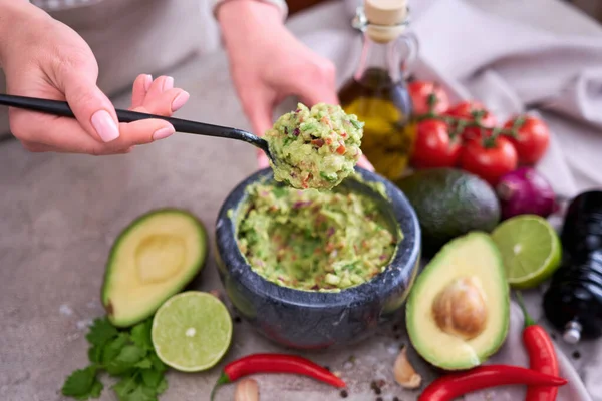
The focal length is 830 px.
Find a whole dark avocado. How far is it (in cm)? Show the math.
Position in the image: (449, 205)
Opposite edges: (395, 182), (499, 215)
Span in pixels = sqrt((499 - 395)**2 + (215 - 182)**2) = 109 px
Actual span ~ 8.4 cm
Distance = focal length * actual span / span in pixels = 830 * 8.4 / 109 = 64.0 cm
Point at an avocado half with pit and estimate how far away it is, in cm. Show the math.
Position in the image: (460, 304)
Opposite edges: (444, 369), (479, 232)
Span in pixels = sqrt((479 - 444)**2 + (369 - 232)**2) = 141 px
Actual span ~ 9.9 cm
Distance = focal length * actual span / span in pixels = 830 * 9.9 / 141 = 58.3 cm
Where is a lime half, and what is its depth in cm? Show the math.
Position in the image: (192, 331)
Opposite edges: (165, 363), (218, 299)
Span in pixels = sqrt((218 - 165)**2 + (363 - 299)**2) = 83 px
Actual span ~ 5.9 cm
Distance = focal length * actual span / span in pixels = 830 * 5.9 / 83 = 59.0 cm
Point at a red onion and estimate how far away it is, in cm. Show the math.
Position in the image: (525, 193)
Opposite edges: (496, 187), (555, 201)
Span in pixels = sqrt((555 - 496)**2 + (201 - 187)**2) = 61 px
Actual span ~ 5.0 cm
Distance = focal length * actual span / span in pixels = 830 * 5.0 / 61 = 68.0 cm
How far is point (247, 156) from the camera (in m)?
0.76
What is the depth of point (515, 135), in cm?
73.7
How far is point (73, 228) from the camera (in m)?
0.68
